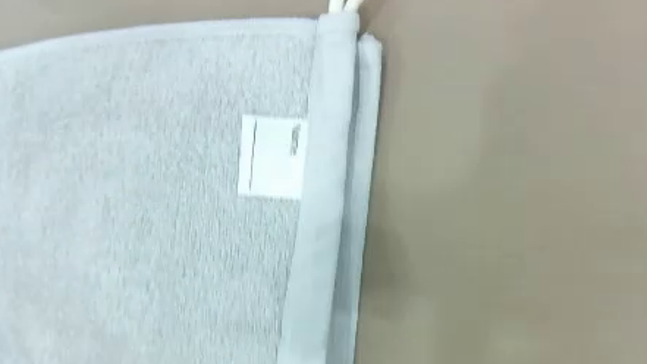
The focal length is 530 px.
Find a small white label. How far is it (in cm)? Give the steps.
Pixel: (272, 157)
Endpoints: (268, 196), (275, 117)
Span in the image = √((275 - 268)² + (196 - 117)²) = 79 px
True span ≈ 3.2 cm
Depth = focal length × true span / span in the image = 530 × 3.2 / 79 = 21.5 cm
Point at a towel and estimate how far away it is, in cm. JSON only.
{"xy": [115, 251], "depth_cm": 22.3}
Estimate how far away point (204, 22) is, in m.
0.206
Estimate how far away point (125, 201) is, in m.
0.220
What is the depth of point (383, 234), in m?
0.206
